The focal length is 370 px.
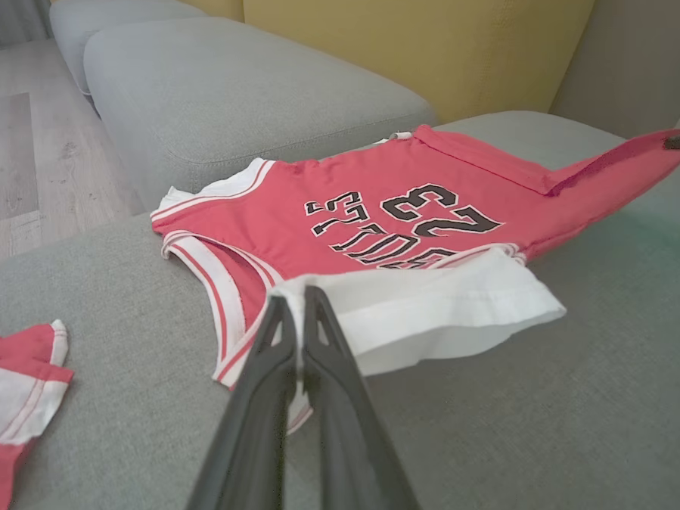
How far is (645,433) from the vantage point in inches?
9.25

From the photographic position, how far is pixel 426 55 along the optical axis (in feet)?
2.66

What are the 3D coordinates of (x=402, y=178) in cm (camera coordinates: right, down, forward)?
(6.8, -8.3, 42.2)

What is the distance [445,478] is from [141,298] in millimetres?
236

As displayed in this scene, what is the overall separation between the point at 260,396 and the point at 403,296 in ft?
0.26

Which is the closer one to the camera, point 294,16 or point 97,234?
point 97,234

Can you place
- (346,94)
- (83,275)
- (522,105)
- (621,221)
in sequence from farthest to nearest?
1. (522,105)
2. (346,94)
3. (621,221)
4. (83,275)

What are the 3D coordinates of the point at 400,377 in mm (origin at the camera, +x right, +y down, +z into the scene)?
(38, 78, 237)

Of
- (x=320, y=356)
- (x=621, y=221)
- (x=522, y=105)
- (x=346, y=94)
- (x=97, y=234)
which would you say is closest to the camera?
(x=320, y=356)

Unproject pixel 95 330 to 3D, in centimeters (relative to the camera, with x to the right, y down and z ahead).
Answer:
(-17.3, 5.4, 24.2)

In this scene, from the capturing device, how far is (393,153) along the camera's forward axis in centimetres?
48.2

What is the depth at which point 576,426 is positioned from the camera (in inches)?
9.09

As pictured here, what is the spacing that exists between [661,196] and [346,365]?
1.756ft

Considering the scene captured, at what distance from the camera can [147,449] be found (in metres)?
0.19

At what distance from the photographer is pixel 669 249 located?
1.236ft

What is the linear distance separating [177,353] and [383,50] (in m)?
0.89

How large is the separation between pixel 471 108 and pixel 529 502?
757 millimetres

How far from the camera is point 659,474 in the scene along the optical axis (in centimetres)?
21.8

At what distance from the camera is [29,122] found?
138.3 centimetres

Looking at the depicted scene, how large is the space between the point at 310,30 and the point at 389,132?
60.9 cm

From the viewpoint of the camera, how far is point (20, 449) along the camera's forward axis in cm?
16.4

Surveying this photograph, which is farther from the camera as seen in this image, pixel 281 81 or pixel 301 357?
pixel 281 81
